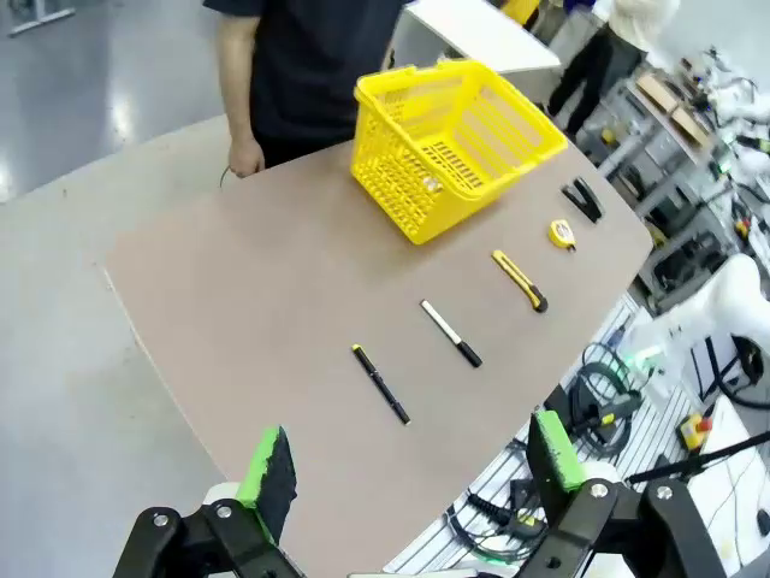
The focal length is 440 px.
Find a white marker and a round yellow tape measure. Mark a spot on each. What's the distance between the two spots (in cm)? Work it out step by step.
White marker: at (469, 354), depth: about 67.2 cm
Round yellow tape measure: at (560, 234), depth: about 87.6 cm
Gap in the image plane: about 32.8 cm
Depth gap = 87.6 - 67.2 = 20.4 cm
Distance = sqrt(gap in the image plane^2 + depth gap^2) = sqrt(32.8^2 + 20.4^2) = 38.6 cm
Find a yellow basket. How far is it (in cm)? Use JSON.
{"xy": [448, 135], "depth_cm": 90.0}
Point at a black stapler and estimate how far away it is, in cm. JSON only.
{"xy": [586, 201], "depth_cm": 97.1}
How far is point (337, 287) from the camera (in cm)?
65.3
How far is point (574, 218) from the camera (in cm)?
95.9
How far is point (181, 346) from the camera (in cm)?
53.0
